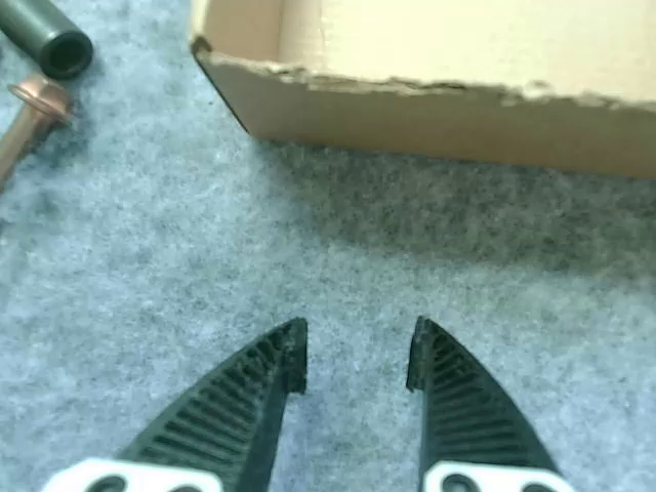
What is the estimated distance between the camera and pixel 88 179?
14.5 cm

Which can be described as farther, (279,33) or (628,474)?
(279,33)

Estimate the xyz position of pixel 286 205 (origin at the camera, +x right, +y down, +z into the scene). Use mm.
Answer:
(-16, -12, 140)

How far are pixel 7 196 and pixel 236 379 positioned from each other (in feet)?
0.337

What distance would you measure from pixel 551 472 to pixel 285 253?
0.087 m

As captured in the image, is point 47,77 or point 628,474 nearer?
point 628,474

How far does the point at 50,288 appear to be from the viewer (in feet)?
0.461

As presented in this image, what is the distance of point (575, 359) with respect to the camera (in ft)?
0.425

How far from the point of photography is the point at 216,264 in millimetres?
139

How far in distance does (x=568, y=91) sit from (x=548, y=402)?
0.275ft

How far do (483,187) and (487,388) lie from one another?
6.2 centimetres

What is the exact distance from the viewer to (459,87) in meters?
0.090

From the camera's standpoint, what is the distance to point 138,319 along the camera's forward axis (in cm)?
13.8

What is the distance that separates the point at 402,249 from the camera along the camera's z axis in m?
0.136

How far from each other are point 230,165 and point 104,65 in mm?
54

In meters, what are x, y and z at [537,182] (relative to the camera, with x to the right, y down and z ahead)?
(0.058, -0.019, 0.136)

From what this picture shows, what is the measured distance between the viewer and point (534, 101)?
0.297ft

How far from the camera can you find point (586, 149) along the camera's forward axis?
0.115 metres

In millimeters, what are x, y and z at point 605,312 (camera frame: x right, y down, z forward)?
(75, 18, 131)

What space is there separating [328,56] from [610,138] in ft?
0.275
